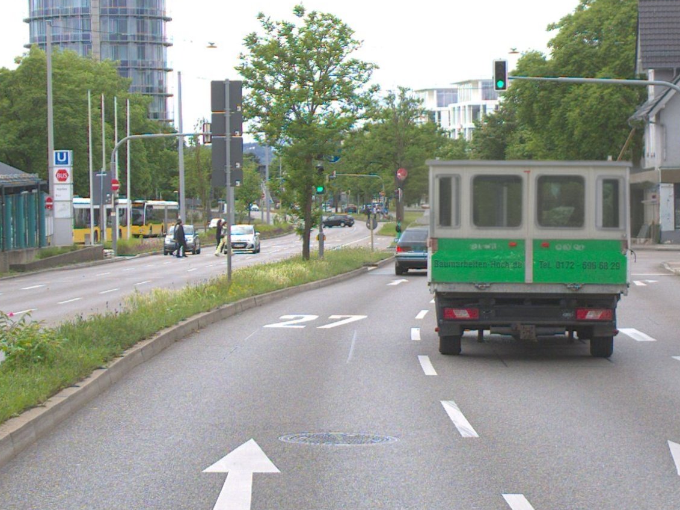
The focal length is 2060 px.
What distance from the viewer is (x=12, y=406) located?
1405 centimetres

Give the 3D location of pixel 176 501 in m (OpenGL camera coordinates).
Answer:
(-0.89, -1.34, -11.24)

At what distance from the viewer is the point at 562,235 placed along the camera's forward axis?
72.2 ft

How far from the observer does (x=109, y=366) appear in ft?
61.1

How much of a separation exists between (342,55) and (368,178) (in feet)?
11.7

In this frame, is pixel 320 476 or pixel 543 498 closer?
pixel 543 498

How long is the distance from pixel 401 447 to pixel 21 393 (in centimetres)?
302

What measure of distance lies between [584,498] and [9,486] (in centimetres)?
327

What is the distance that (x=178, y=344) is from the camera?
23672 mm

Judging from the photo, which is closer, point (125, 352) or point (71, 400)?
point (71, 400)

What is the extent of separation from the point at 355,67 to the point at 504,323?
118 ft

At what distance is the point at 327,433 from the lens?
14.9 metres

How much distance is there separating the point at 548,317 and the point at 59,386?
25.3 feet

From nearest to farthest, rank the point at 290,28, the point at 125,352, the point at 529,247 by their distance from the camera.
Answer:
the point at 125,352, the point at 529,247, the point at 290,28

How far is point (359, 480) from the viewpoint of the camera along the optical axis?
12.2 meters

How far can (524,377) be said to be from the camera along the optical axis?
67.1ft

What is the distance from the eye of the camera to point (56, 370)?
55.7 ft

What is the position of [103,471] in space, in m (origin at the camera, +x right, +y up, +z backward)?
(-1.44, -1.31, -12.56)

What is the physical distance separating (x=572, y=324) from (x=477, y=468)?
941cm

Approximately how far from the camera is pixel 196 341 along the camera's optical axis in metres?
25.6

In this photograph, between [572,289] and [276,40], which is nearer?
[572,289]

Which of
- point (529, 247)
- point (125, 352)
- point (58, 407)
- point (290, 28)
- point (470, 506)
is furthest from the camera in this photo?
point (290, 28)

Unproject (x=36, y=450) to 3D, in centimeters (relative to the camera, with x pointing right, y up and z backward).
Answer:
(-197, -126, -1339)
